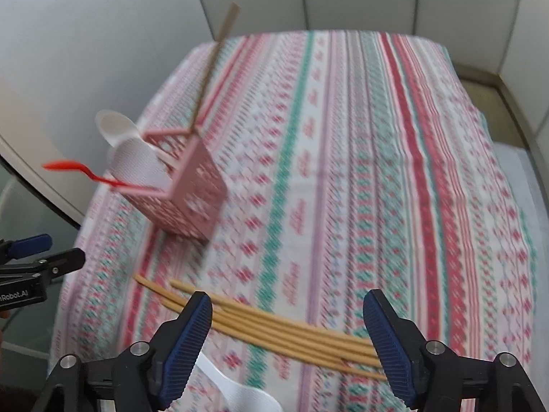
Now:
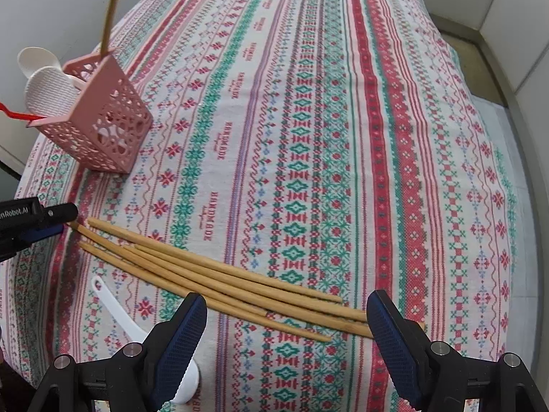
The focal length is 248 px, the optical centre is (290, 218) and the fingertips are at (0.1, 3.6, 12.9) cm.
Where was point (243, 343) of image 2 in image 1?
[322, 387]
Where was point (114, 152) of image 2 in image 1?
[200, 223]
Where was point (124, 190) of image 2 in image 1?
[206, 256]
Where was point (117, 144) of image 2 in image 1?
[203, 216]
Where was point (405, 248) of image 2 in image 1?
[450, 305]
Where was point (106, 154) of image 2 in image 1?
[194, 225]
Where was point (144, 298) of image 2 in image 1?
[231, 352]
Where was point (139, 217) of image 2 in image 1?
[224, 282]
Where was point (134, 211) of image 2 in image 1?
[219, 276]
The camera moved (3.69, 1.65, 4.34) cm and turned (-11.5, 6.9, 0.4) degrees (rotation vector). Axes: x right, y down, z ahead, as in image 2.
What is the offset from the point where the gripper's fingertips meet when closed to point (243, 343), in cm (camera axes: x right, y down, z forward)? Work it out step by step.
In image 1: (322, 387)
Lens distortion: too large to triangulate
Depth by eye ≈ 15.3 cm
Right of the camera ≈ -3.2 cm
Down from the camera ≈ 8.6 cm
Offset = (right, down, depth) - fingertips = (-3.2, 8.6, 15.3) - (0.1, 3.6, 12.9) = (-3.3, 5.0, 2.4) cm
Would the fingertips close on that exact spot? no
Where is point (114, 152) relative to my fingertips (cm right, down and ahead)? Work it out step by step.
In image 1: (200, 223)
Lens distortion: too large to triangulate
Depth by eye ≈ 16.9 cm
Right of the camera ≈ -15.1 cm
Down from the camera ≈ -5.7 cm
Offset = (right, down, depth) - fingertips = (-15.1, -5.7, 16.9) - (0.1, 3.6, 12.9) = (-15.2, -9.3, 4.0) cm
Would the fingertips close on that exact spot? no
